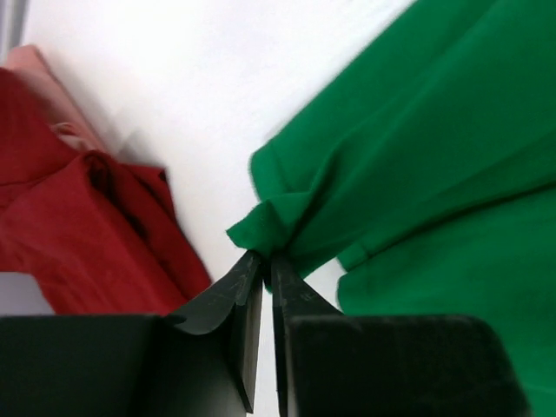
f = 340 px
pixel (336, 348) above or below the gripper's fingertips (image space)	below
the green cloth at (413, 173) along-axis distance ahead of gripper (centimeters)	1.9
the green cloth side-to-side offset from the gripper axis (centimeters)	6.1 to the right
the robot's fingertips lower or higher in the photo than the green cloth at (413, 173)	lower
